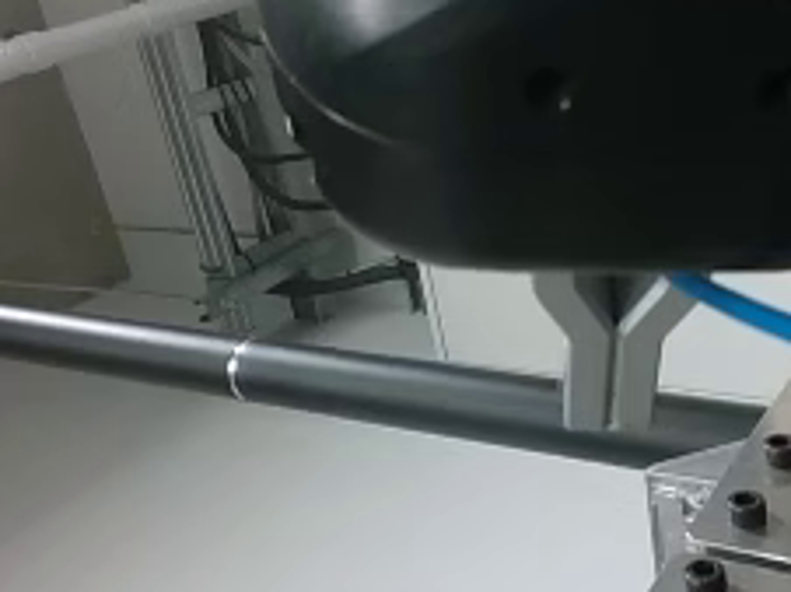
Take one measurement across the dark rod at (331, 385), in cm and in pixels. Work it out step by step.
Real span ≈ 2.6 cm
Edges: (328, 411), (336, 352)
Span in pixels = √((336 − 328)² + (411 − 352)²) = 60 px
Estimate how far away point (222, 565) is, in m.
1.494
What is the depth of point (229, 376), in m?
0.478
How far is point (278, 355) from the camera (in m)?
0.470
